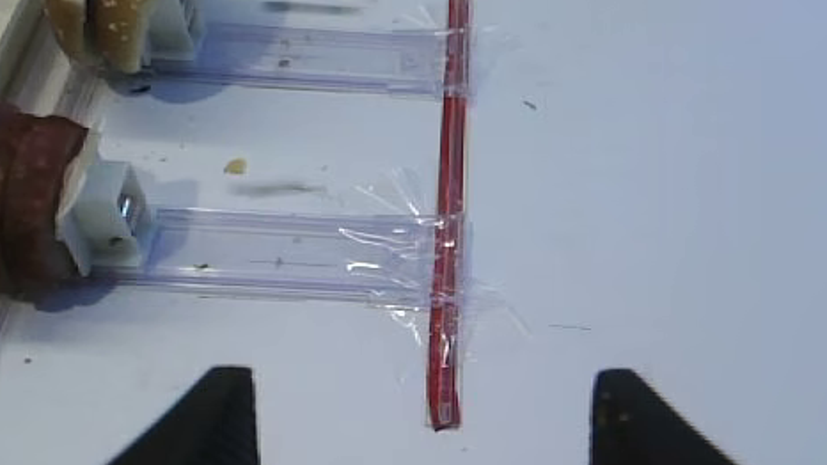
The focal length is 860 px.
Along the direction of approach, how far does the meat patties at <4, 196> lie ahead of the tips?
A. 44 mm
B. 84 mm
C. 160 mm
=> C
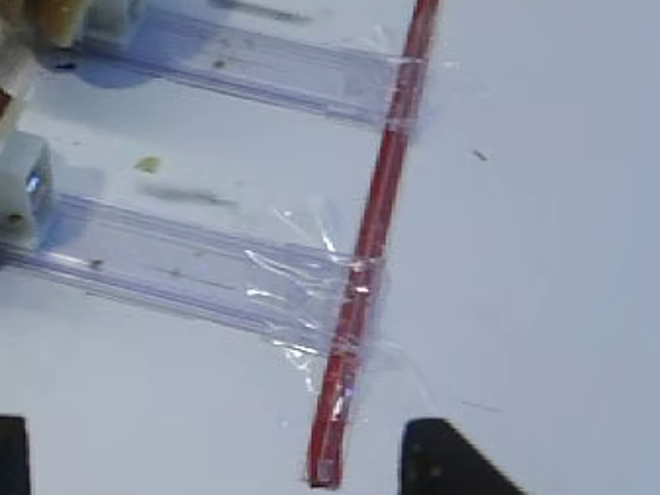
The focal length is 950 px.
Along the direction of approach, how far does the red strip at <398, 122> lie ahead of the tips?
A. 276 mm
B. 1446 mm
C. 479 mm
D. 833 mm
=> A
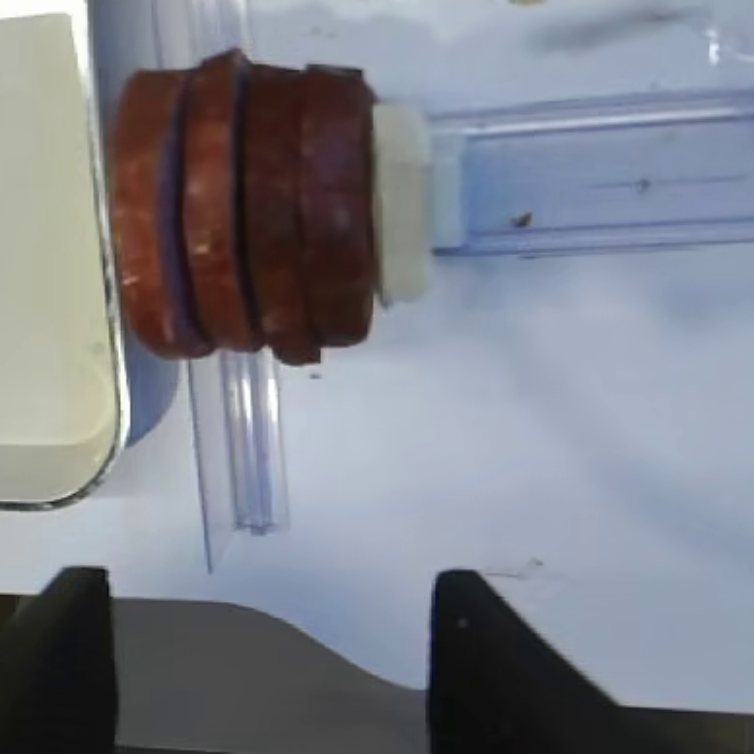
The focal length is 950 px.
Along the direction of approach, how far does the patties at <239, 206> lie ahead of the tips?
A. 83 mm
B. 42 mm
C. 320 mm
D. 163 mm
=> A
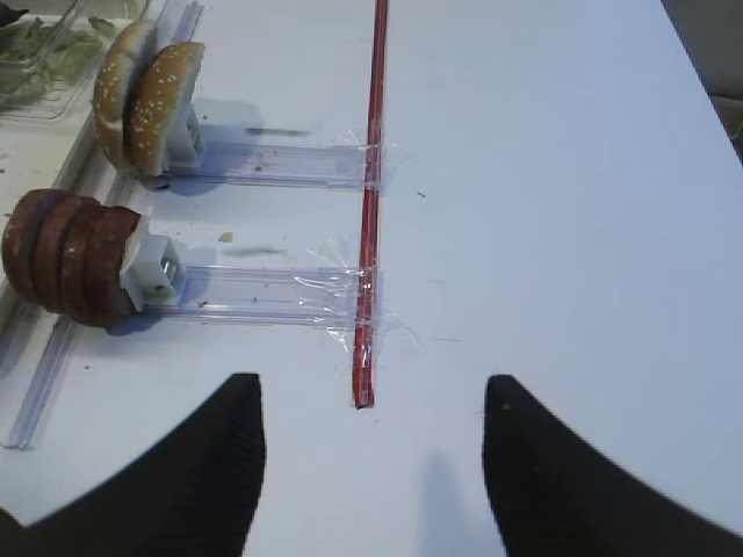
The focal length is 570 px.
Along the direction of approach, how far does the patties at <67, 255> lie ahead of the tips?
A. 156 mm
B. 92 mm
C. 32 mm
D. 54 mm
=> A
